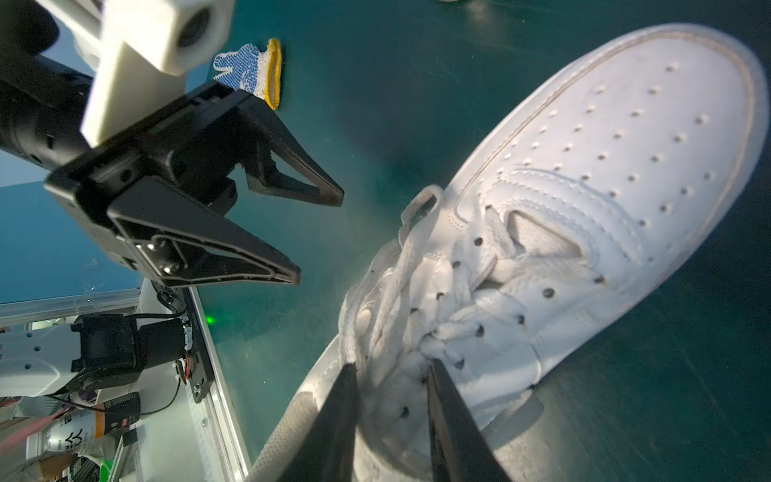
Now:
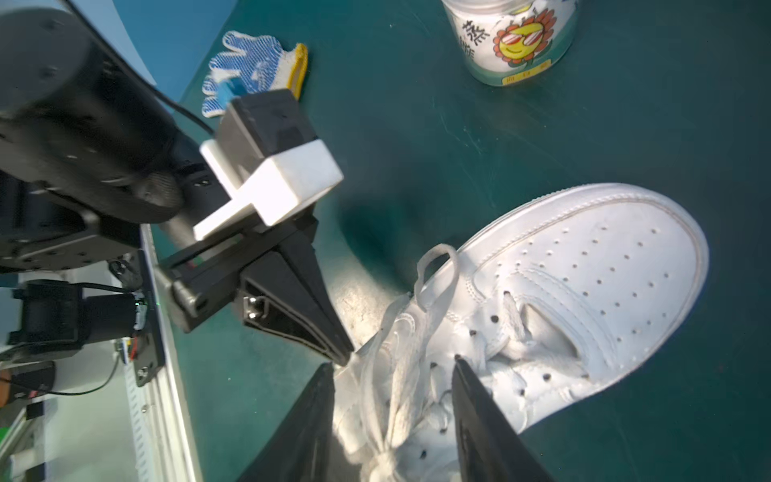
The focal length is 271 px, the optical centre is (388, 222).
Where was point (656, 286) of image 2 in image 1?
[686, 139]
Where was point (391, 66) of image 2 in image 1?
[355, 25]
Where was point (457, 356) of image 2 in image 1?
[439, 294]
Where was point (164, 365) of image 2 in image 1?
[214, 380]
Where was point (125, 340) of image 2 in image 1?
[182, 362]
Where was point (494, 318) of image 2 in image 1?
[478, 241]
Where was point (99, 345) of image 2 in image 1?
[163, 370]
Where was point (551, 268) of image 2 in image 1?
[538, 162]
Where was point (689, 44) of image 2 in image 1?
out of view
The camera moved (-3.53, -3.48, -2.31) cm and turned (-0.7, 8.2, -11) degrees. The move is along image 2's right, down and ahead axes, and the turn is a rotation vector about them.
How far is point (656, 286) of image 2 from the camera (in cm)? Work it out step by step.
Match in image 1: (686, 139)
Lens distortion: small
Without the rotation = (686, 139) rotated by (0.7, -8.2, 11) degrees = (621, 194)
Parallax in y = 194 - 286 = -92 px
Pixels from centre = 194 - 222 = -28 px
Depth = (focal length × move down - pixels from centre × move ahead) / parallax = (271 × (-3.48) - (-28) × (-2.31)) / (-92) = (-943.08 - 64.68) / (-92) = -1007.76 / (-92) = 11.0 cm
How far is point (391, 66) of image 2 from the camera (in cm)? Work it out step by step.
Match in image 1: (355, 25)
Lens distortion: small, but non-square pixels can throw off triangulation
Depth by eye ≈ 26.6 cm
